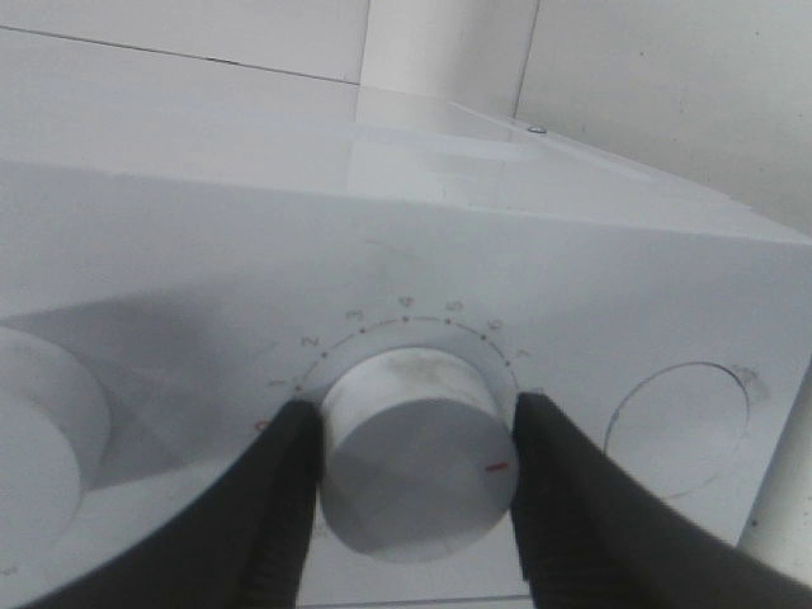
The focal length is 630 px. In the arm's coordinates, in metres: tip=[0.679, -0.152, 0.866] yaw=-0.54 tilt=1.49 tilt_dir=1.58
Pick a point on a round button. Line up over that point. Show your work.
Round button: at (671, 425)
Spot straight below the gripper: (407, 446)
Error right in the image ≈ -0.001 m
Error up in the image ≈ 0.009 m
Image right, in the arm's axes = (cos(yaw), sin(yaw)) = (cos(-0.54), sin(-0.54)) = (0.858, -0.514)
Image up, in the arm's axes = (-sin(yaw), cos(yaw)) = (0.514, 0.858)
Move = error right × image right + error up × image up = -0.001 × (0.858, -0.514) + 0.009 × (0.514, 0.858) = (0.004, 0.008) m
New position = tip + move = (0.679, -0.152) + (0.004, 0.008) = (0.683, -0.144) m
Distance to move = √(0.004² + 0.008²) = 0.009 m
Lined up before the move (within 0.02 m)? 0.009 < 0.02, so yes
